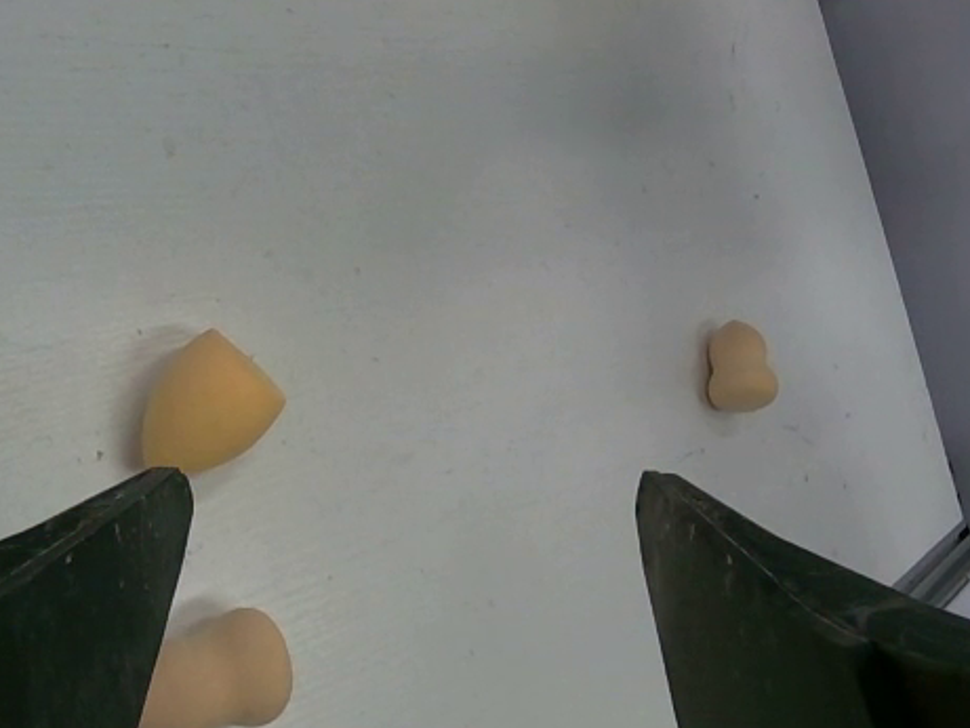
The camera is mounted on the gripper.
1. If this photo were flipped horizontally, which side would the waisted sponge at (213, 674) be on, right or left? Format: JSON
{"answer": "right"}
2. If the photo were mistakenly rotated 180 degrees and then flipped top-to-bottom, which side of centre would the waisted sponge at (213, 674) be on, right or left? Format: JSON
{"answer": "right"}
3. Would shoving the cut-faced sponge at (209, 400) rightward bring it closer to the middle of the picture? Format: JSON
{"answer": "yes"}
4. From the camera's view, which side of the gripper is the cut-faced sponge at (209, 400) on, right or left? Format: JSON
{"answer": "left"}
